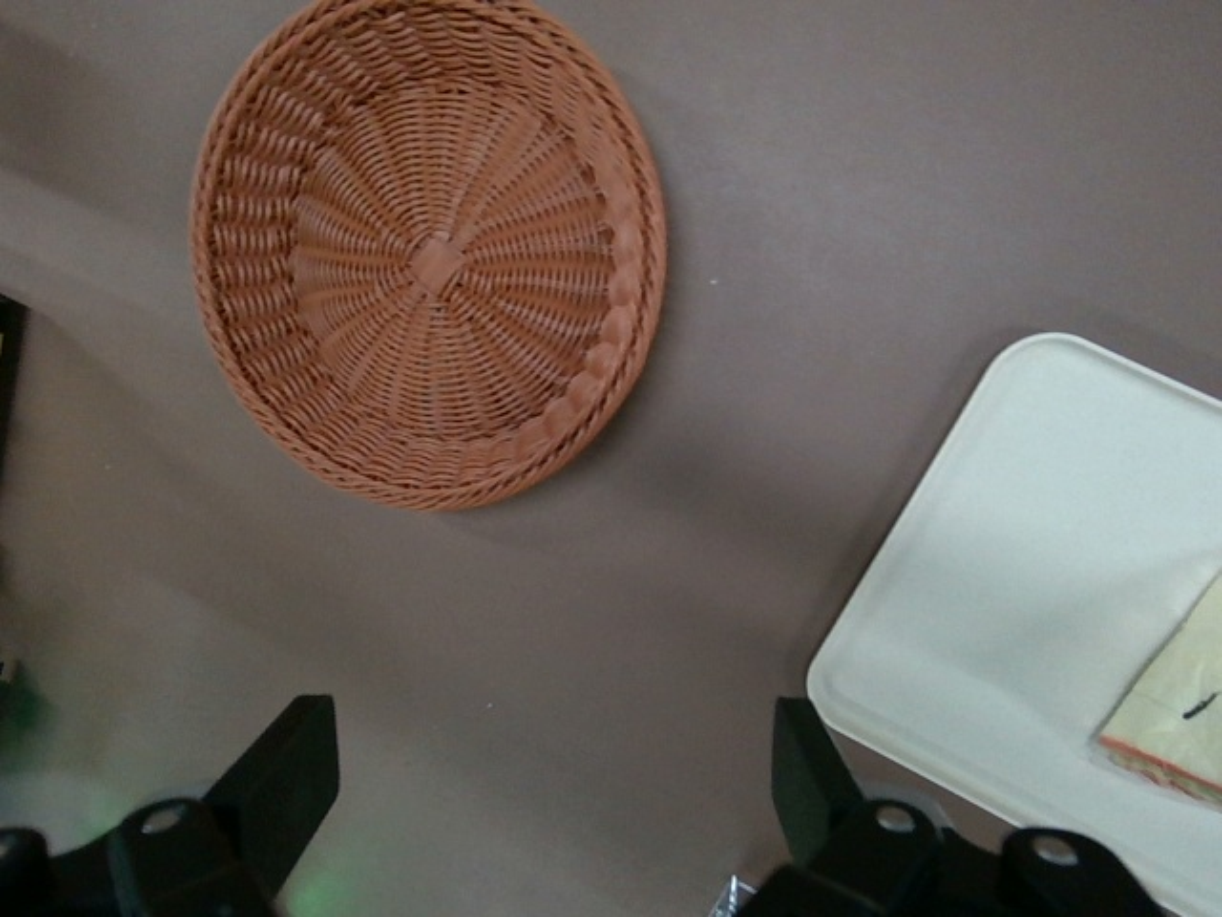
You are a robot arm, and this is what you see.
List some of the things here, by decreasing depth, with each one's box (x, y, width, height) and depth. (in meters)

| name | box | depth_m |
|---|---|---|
| round wicker basket | [191, 0, 475, 508] | 0.457 |
| white plastic tray | [808, 334, 414, 583] | 0.410 |

